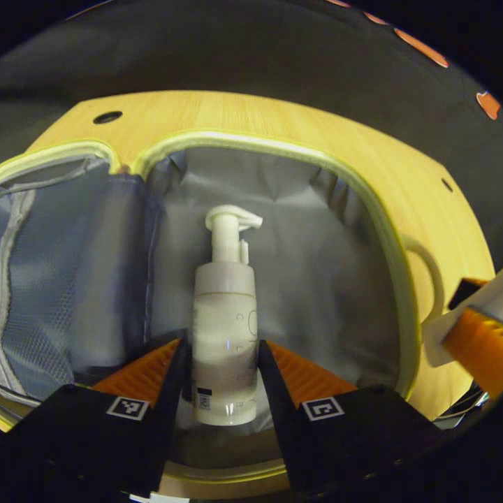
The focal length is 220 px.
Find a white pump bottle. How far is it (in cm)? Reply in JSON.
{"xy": [224, 323], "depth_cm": 12.2}
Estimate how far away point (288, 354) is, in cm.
11.7
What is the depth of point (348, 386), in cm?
7.5
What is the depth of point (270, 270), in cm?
17.6
